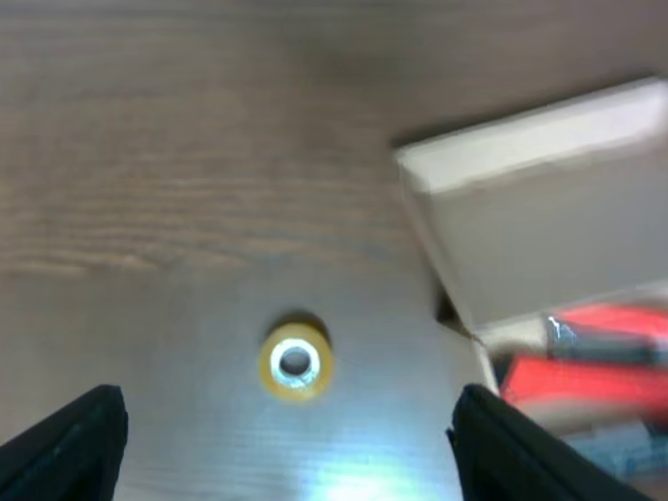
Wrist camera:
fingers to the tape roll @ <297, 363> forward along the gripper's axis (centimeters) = 19.8
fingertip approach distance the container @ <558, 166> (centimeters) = 26.2
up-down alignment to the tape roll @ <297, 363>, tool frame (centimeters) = down: 15.3
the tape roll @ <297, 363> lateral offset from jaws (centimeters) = right: 1.1
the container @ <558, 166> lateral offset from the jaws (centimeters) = right: 20.8
